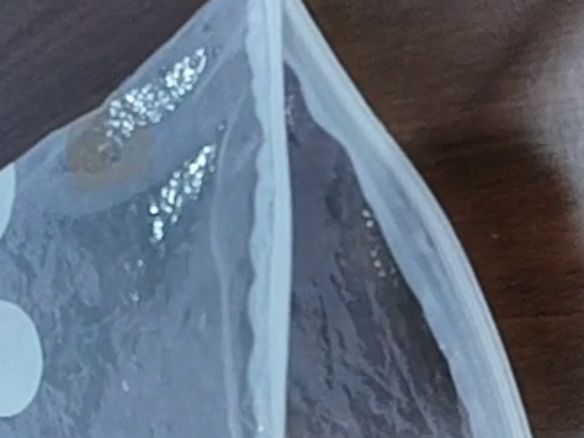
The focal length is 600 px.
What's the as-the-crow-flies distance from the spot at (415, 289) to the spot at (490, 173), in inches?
1.1 in
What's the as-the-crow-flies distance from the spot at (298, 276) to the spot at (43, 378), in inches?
3.8 in
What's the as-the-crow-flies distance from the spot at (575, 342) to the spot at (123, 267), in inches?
4.5 in
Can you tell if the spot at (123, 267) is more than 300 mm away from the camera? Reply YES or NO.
NO
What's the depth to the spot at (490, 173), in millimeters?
121 mm
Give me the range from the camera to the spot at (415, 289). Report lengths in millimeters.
125 mm
